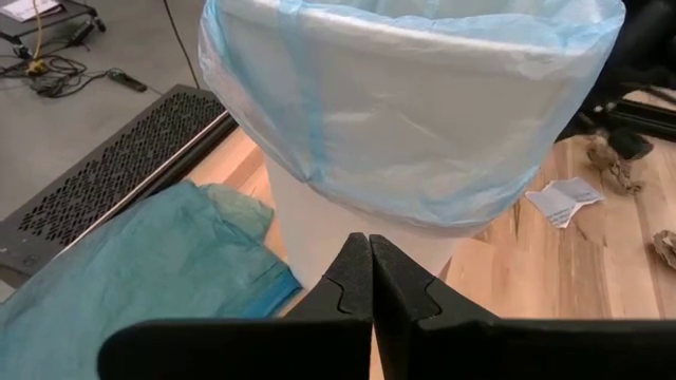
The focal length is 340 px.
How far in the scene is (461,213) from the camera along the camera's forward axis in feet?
0.563

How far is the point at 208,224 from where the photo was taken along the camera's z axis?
0.373 m

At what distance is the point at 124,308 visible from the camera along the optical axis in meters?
0.309

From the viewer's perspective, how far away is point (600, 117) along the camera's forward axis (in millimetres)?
413

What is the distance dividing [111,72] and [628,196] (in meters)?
2.580

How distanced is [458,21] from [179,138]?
0.817 metres

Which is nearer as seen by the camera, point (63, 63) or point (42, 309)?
point (42, 309)

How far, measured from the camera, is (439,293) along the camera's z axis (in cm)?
6.7

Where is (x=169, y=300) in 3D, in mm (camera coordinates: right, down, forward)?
(-160, 99, 317)

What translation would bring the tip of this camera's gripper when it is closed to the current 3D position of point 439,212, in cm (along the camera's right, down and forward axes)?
(4.0, -1.0, 6.2)

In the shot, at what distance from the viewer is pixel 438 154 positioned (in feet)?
0.530

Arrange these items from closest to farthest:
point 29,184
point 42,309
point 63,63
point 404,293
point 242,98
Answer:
1. point 404,293
2. point 242,98
3. point 42,309
4. point 29,184
5. point 63,63

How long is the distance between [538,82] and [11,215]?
0.867 m

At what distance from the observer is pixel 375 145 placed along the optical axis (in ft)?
0.538

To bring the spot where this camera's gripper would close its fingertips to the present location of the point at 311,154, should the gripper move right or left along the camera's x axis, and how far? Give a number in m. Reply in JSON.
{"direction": "left", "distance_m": 0.025}

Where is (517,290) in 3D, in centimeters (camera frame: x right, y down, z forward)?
(19.7, 10.8, 37.9)

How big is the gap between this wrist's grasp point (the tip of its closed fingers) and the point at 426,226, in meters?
0.075

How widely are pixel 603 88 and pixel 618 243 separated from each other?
0.201 metres

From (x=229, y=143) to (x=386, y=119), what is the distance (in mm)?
411

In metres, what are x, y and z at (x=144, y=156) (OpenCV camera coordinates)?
(-0.445, -0.084, 0.770)

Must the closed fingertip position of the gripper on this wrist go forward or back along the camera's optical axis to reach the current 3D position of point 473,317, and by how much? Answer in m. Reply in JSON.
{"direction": "back", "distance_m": 0.052}

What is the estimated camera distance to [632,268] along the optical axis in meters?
0.406

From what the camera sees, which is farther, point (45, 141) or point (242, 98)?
point (45, 141)

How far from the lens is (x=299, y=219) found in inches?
10.20

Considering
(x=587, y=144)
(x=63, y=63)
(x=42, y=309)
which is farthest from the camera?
(x=63, y=63)

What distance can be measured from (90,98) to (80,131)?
314 millimetres
